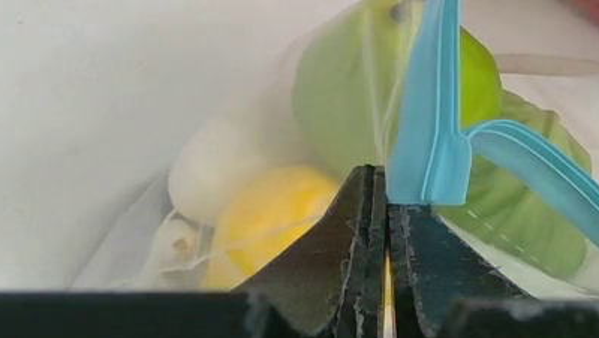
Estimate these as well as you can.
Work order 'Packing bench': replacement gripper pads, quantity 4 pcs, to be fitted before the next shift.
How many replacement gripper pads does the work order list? 4 pcs
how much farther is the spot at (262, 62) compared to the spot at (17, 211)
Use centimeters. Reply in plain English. With the spot at (17, 211) set to zero depth, the spot at (262, 62) sits at 6.6 centimetres.
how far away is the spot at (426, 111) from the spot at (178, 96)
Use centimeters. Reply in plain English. Straight-line distance, the spot at (178, 96) to the spot at (426, 111): 29.0 centimetres.
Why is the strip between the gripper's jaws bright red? The strip at the gripper's jaws is light blue, not red.
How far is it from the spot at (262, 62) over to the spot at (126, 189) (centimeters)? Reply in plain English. The distance separating the spot at (262, 62) and the spot at (126, 189) is roughly 11.6 centimetres.
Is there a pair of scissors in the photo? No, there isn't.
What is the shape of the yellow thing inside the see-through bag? Rounded
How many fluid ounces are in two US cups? 16 fluid ounces
